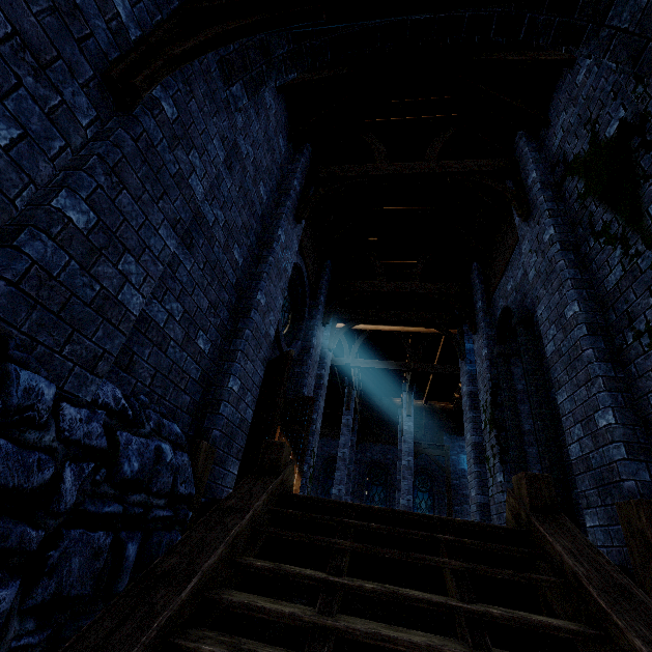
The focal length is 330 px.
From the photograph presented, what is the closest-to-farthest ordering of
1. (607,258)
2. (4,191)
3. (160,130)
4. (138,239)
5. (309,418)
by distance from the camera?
(4,191), (138,239), (160,130), (607,258), (309,418)

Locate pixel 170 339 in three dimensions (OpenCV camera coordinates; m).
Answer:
(-1.69, 0.15, 3.60)

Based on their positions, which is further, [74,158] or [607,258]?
[607,258]

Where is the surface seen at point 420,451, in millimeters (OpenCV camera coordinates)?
(6365, 8485, 22485)

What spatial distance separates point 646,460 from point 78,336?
5.18m

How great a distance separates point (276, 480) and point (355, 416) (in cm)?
1757

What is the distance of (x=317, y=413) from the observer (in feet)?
33.6

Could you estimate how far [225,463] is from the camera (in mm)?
4390

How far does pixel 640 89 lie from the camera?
11.2 feet

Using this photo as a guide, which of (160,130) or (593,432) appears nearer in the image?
(160,130)

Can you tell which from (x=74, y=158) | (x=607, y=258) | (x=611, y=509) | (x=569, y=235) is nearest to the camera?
(x=74, y=158)

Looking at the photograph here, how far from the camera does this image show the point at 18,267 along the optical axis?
1.84 metres

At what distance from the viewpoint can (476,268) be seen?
9865mm

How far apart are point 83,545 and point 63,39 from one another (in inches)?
122

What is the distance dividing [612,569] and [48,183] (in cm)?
493

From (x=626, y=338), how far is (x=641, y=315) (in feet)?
1.08

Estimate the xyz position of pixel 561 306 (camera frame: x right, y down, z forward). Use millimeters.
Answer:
(3361, -281, 4760)

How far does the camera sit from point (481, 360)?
8.69 meters

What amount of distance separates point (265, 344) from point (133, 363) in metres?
2.64

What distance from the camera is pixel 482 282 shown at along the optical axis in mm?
9561

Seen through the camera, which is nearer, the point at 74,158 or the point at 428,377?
the point at 74,158

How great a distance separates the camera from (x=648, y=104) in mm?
3285

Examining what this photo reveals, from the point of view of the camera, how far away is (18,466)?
5.33 feet
